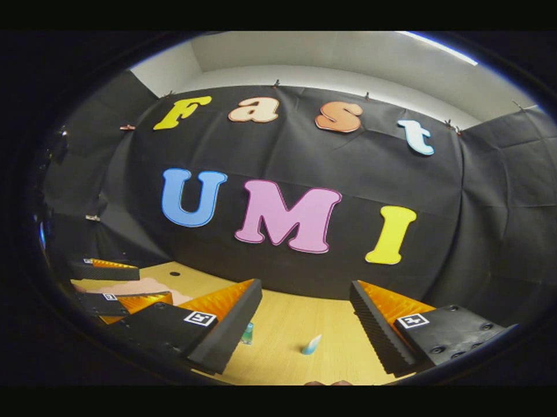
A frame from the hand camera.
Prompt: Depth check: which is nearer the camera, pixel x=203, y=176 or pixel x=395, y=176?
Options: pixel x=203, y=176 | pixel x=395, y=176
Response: pixel x=395, y=176

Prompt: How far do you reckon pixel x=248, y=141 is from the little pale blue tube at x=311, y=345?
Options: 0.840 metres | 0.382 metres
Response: 0.840 metres

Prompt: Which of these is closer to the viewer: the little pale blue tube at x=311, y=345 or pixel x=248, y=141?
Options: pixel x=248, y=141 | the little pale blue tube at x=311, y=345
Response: the little pale blue tube at x=311, y=345

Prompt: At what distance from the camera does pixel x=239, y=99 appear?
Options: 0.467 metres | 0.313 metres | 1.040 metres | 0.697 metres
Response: 0.697 metres

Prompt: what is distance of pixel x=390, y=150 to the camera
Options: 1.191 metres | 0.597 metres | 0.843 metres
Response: 0.597 metres

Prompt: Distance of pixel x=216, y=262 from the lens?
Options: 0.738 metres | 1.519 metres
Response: 0.738 metres

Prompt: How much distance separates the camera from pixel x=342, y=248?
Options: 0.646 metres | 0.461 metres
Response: 0.646 metres

